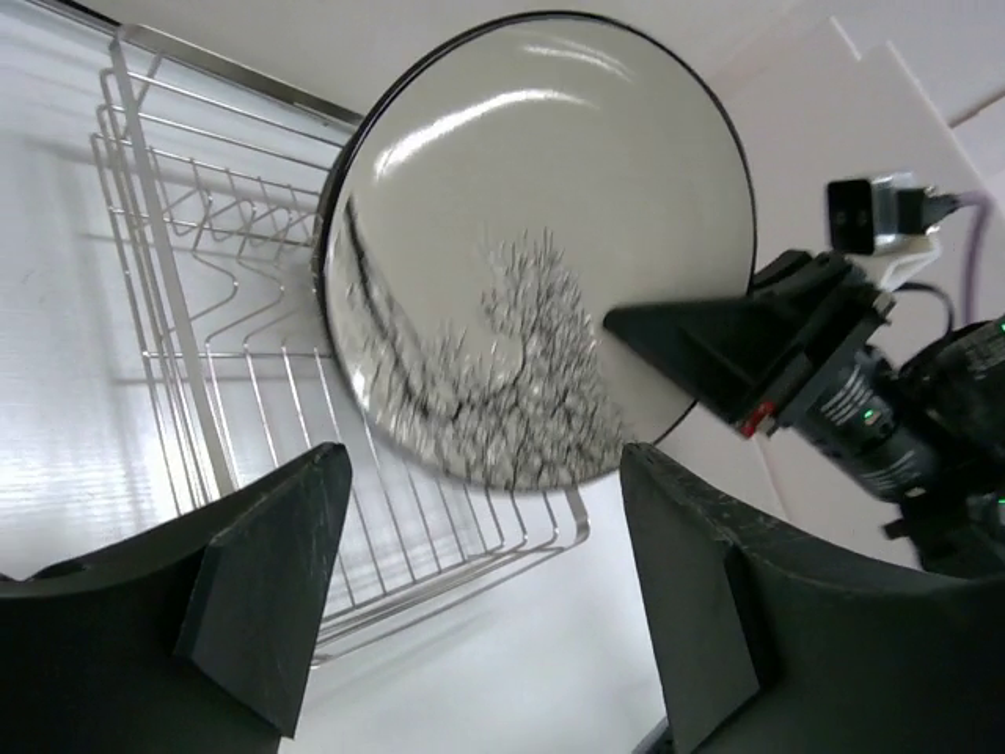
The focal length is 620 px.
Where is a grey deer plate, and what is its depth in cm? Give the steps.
Location: (550, 176)
Opposite edges: (430, 464), (632, 30)
Size in pixels = sqrt((632 - 430)**2 + (464 - 30)**2) = 479 px
Real size ~ 20.6 cm
Distance = focal length * real size / size in pixels = 620 * 20.6 / 479 = 26.7 cm
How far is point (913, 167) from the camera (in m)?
0.766
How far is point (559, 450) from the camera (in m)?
0.305
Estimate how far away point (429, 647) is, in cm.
48.8
